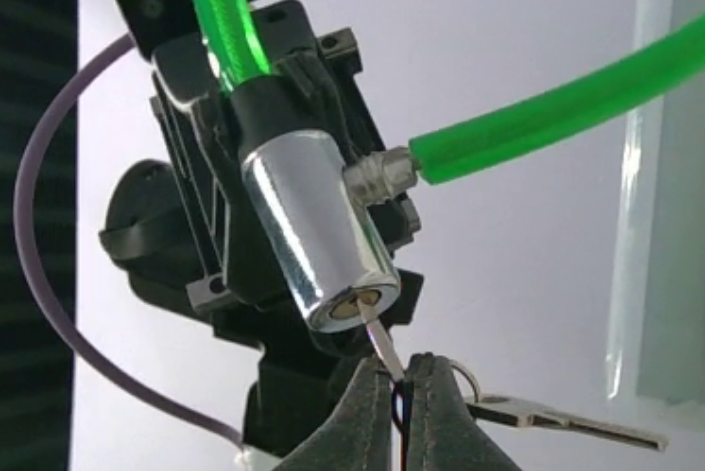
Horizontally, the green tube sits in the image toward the right.
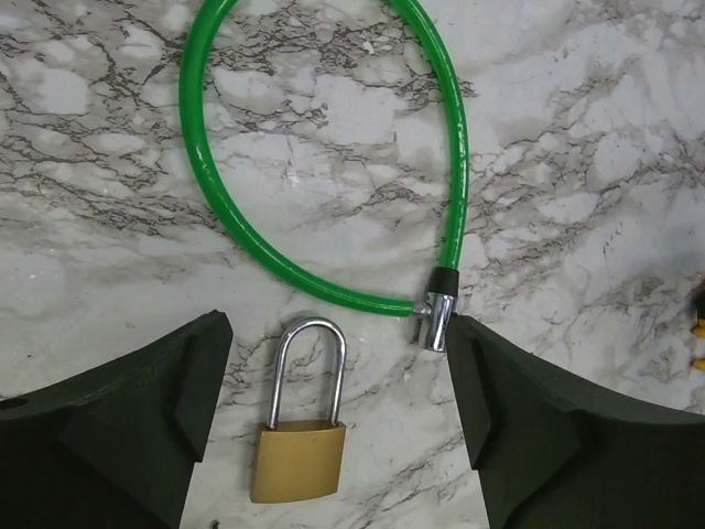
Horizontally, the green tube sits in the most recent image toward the left.
